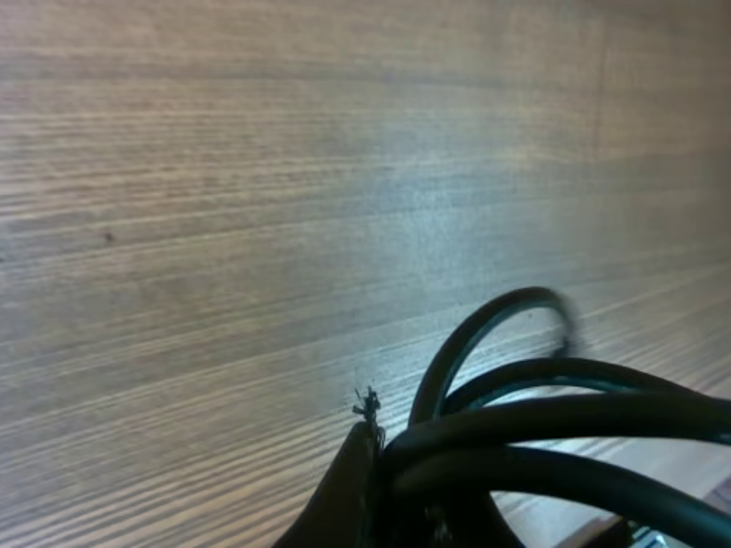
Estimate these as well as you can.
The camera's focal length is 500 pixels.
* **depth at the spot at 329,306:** 0.27 metres
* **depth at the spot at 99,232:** 0.21 metres
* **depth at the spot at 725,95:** 0.43 metres
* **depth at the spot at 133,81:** 0.21 metres
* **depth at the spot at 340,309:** 0.27 metres
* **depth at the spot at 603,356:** 0.40 metres
